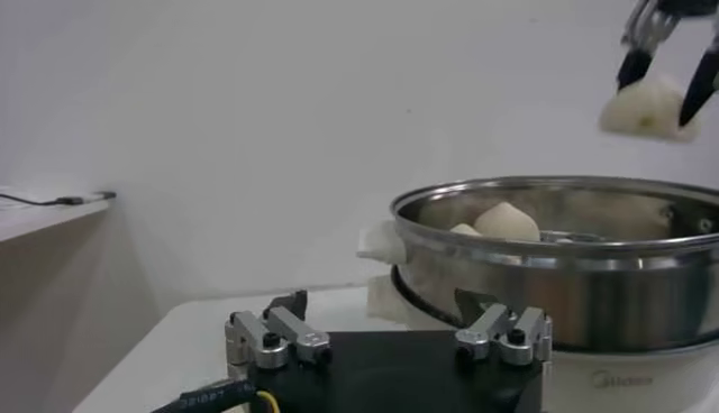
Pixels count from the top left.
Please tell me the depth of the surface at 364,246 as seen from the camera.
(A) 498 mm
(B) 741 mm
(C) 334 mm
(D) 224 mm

C

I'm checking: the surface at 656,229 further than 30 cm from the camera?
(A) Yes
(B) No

A

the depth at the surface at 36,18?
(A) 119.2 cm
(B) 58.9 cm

B

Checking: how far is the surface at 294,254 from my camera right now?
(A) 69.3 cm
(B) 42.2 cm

A

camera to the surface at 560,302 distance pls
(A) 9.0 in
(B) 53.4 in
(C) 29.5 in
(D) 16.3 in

A

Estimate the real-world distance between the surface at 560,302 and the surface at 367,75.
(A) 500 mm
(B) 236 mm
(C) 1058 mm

A

